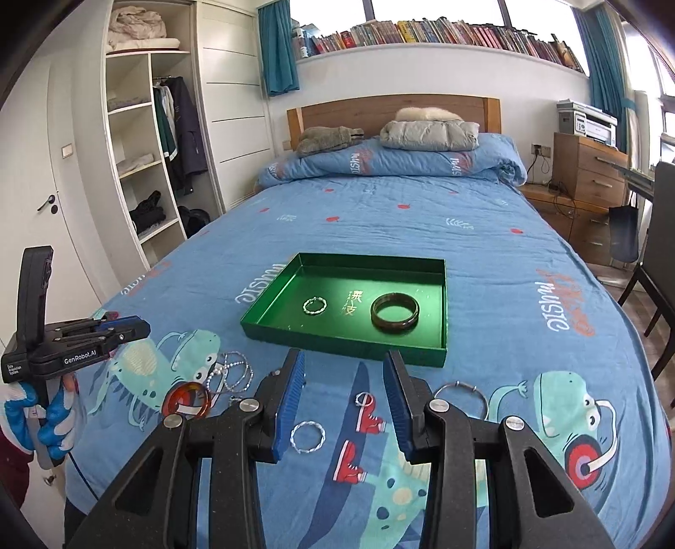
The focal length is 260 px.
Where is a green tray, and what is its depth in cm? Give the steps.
Location: (282, 315)
Endpoints: (257, 299), (446, 313)
Span in the image = √((446 − 257)² + (313 − 299)²) = 190 px
Actual span ≈ 30.8 cm
Depth = focal length × actual span / span in the image = 260 × 30.8 / 190 = 42.1 cm
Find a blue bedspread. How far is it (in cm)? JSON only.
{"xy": [538, 334], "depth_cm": 30.6}
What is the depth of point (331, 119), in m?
1.62
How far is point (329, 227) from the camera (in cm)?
73.5
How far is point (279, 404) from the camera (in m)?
0.08
